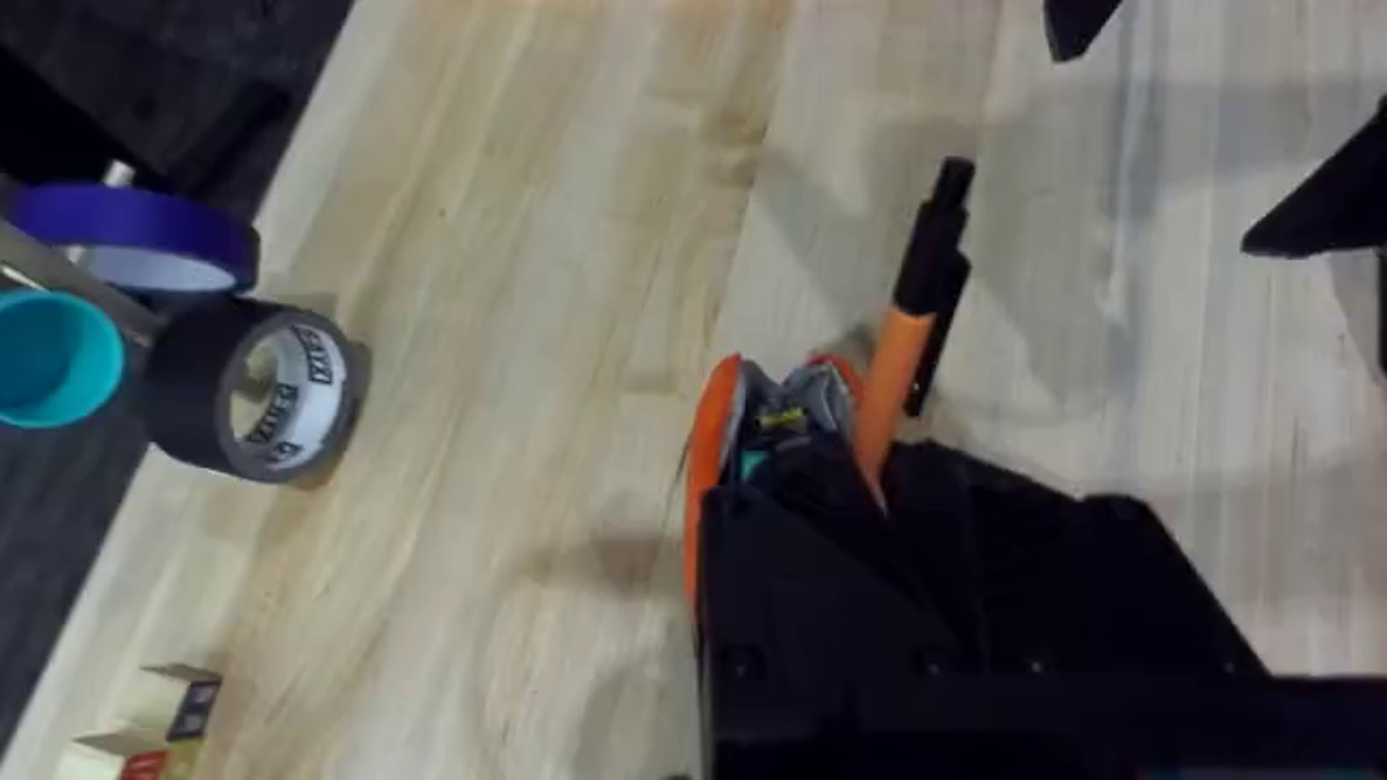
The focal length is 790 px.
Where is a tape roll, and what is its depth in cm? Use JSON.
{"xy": [295, 434], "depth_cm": 44.5}
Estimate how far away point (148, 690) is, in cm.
40.3
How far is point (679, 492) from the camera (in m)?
0.452
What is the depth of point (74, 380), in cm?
33.1
